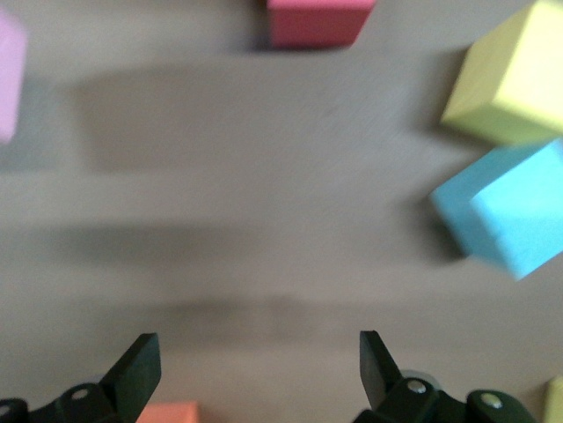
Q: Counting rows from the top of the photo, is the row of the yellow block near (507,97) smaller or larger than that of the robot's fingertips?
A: smaller
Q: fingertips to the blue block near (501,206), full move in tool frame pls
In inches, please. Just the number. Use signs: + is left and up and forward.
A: (-6, +2, +2)
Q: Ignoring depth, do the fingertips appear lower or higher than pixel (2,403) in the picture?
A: higher
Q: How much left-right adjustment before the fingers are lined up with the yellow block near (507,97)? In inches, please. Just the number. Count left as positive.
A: -5
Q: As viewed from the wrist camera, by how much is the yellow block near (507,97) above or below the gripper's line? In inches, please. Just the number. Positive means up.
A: +5
